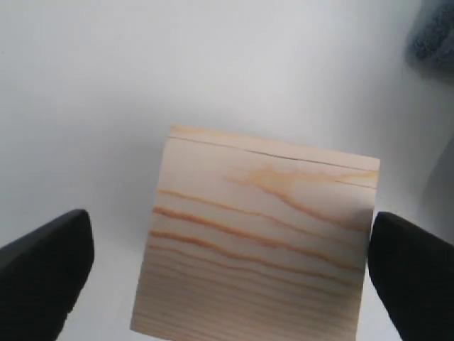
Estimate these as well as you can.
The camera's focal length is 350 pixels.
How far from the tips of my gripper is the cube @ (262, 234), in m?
0.015 m
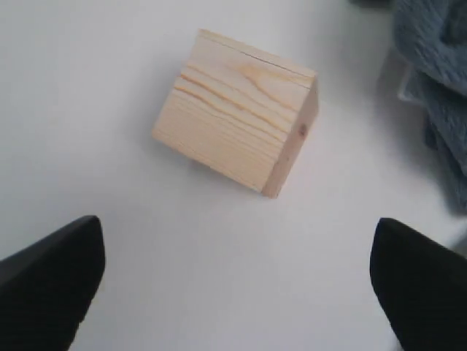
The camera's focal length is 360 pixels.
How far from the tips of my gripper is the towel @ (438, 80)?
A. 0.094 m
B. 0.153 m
B.
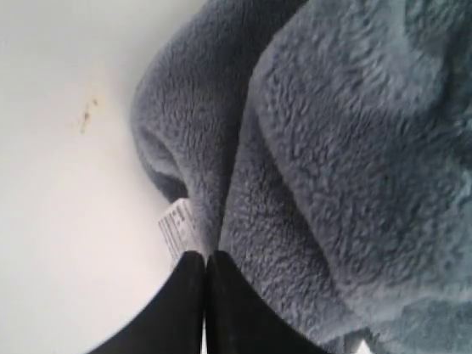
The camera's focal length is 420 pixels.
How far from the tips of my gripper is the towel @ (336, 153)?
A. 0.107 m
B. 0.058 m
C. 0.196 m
B.
